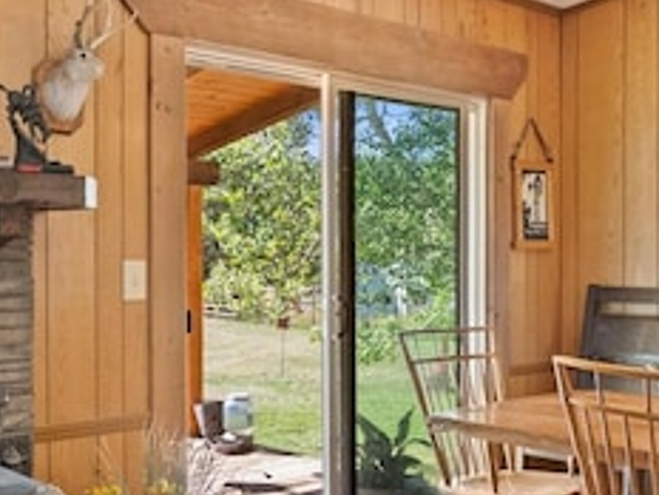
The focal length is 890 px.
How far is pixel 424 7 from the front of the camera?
4.17 m

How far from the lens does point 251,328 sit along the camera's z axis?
531 cm

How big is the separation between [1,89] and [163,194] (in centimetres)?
72

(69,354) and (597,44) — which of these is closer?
(69,354)

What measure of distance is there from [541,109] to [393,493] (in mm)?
2116

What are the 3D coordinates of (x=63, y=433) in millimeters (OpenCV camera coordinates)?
(-828, 580, 2651)

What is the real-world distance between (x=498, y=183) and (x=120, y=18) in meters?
2.23

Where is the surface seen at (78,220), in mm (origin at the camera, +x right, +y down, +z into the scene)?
(-794, -86, 2721)

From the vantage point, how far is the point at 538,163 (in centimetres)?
483

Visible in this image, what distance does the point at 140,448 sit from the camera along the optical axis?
2866mm

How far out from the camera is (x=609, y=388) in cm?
418

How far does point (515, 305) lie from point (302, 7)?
1929 millimetres

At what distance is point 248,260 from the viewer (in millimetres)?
4991

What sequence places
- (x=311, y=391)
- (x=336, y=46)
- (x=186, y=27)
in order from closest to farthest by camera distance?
(x=186, y=27) → (x=336, y=46) → (x=311, y=391)

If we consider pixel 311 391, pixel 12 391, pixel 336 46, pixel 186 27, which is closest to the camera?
pixel 12 391

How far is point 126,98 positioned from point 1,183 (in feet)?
3.06

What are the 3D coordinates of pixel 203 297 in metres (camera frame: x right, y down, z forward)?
(-0.79, 0.31, 5.44)

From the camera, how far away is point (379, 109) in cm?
404

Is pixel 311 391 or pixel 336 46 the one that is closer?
pixel 336 46

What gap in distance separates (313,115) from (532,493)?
1.72 meters

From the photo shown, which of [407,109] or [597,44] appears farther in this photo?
[597,44]

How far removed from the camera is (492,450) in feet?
11.6

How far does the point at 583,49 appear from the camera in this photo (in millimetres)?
5008
